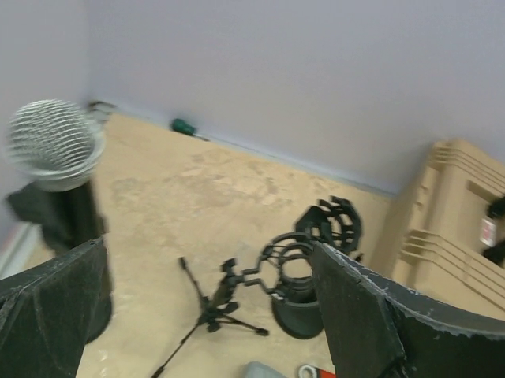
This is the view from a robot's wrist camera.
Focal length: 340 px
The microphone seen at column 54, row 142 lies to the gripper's left.
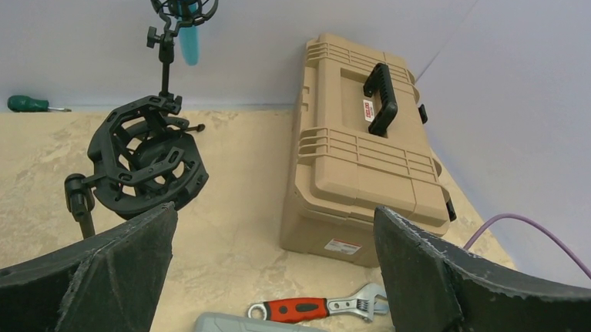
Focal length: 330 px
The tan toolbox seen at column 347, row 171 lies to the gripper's right.
